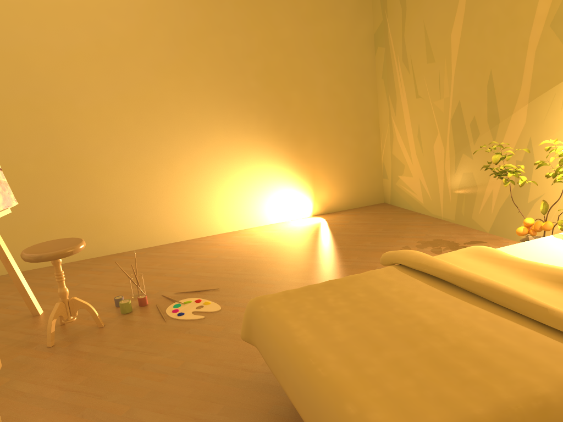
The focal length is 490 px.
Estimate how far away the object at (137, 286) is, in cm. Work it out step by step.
Edges: (135, 276), (139, 297)
Physical span ≈ 15.1 cm
Apparent span = √((139 − 135)² + (297 − 276)²) = 21 px
Depth = focal length × physical span / apparent span = 490 × 15.1 / 21 = 352.3 cm
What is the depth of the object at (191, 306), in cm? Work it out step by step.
Edges: (165, 309), (220, 309)
Physical span ≈ 35.0 cm
Apparent span = 220 − 165 = 55 px
Depth = focal length × physical span / apparent span = 490 × 35.0 / 55 = 311.8 cm
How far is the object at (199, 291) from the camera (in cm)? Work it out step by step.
Edges: (177, 293), (219, 288)
Physical span ≈ 29.4 cm
Apparent span = √((219 − 177)² + (293 − 288)²) = 42 px
Depth = focal length × physical span / apparent span = 490 × 29.4 / 42 = 343.0 cm
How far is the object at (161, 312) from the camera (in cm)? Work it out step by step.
Edges: (156, 304), (165, 322)
Physical span ≈ 13.0 cm
Apparent span = √((165 − 156)² + (322 − 304)²) = 20 px
Depth = focal length × physical span / apparent span = 490 × 13.0 / 20 = 318.5 cm
